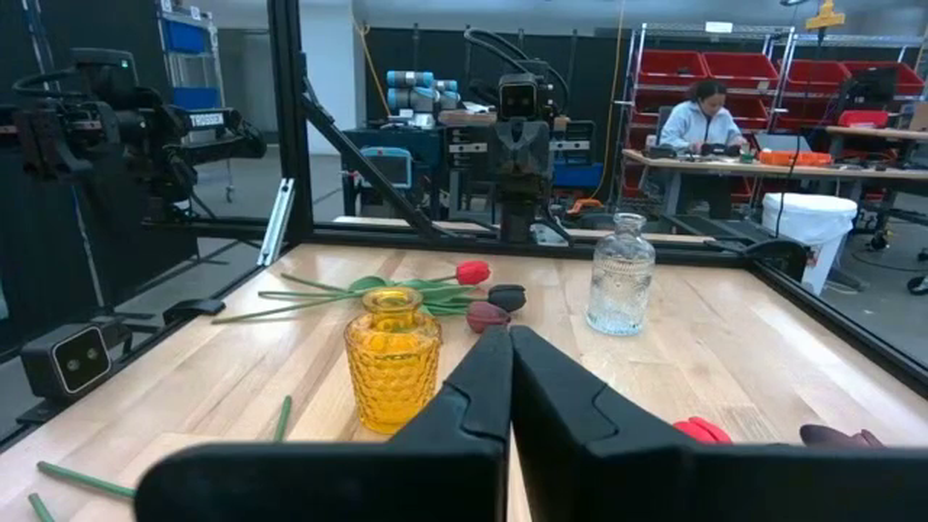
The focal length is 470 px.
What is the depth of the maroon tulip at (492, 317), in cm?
50.4
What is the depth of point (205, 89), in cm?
376.8
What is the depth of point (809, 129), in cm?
363.3
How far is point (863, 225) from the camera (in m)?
3.627
